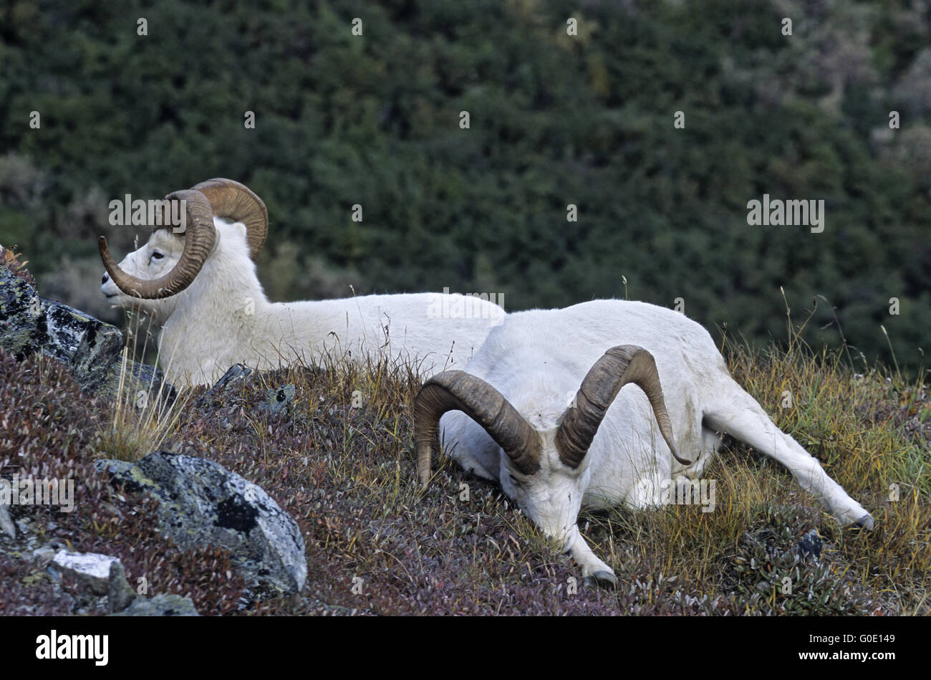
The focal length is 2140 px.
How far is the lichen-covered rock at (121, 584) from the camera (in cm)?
912.5
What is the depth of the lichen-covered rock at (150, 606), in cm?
906.2
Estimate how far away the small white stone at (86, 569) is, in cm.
921.9
